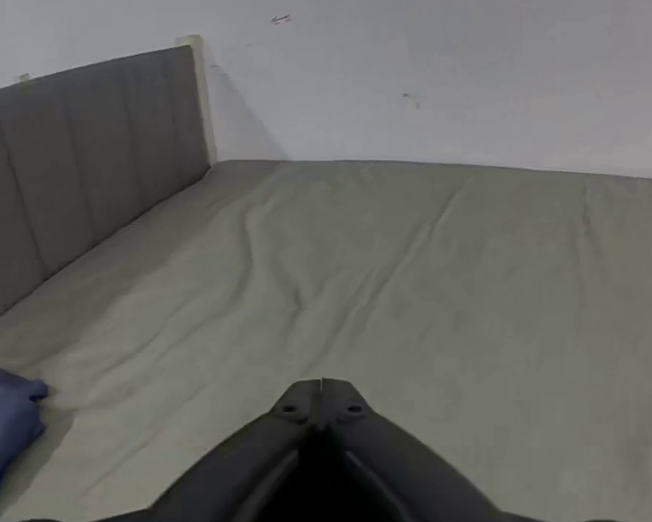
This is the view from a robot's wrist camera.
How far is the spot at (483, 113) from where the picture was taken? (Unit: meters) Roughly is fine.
About 0.92m.
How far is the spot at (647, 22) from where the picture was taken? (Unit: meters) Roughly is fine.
About 0.67m.
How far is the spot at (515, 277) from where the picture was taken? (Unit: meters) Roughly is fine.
About 0.57m.
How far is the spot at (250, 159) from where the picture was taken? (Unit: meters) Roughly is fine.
About 1.17m.
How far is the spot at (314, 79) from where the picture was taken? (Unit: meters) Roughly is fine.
About 1.00m.
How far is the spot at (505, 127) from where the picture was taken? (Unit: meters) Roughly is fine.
About 0.92m.
